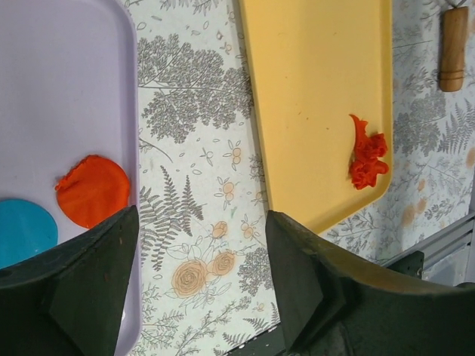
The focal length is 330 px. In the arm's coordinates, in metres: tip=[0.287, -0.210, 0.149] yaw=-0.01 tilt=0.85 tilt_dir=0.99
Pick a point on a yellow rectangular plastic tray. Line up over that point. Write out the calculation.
Yellow rectangular plastic tray: at (316, 35)
Spot straight below the gripper: (118, 175)
Error right in the image ≈ 0.223 m
Error up in the image ≈ 0.132 m
Image right, in the arm's axes = (cos(yaw), sin(yaw)) = (cos(-0.01), sin(-0.01)) = (1.000, -0.010)
Image up, in the arm's axes = (-sin(yaw), cos(yaw)) = (0.010, 1.000)
Move = error right · image right + error up · image up = 0.223 · (1.000, -0.010) + 0.132 · (0.010, 1.000) = (0.224, 0.130) m
New position = tip + move = (0.287, -0.210) + (0.224, 0.130) = (0.511, -0.080) m
Length of the move = √(0.224² + 0.130²) = 0.259 m
Lined up already (within 0.02 m)? 0.259 ≥ 0.02, so no
